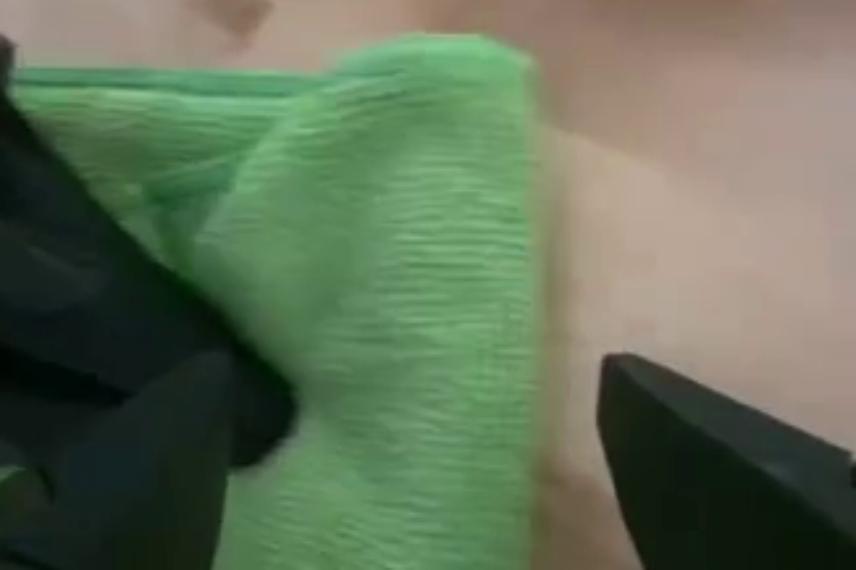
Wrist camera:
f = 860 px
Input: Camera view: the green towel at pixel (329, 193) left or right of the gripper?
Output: left
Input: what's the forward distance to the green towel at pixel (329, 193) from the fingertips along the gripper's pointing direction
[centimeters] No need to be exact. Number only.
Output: 3
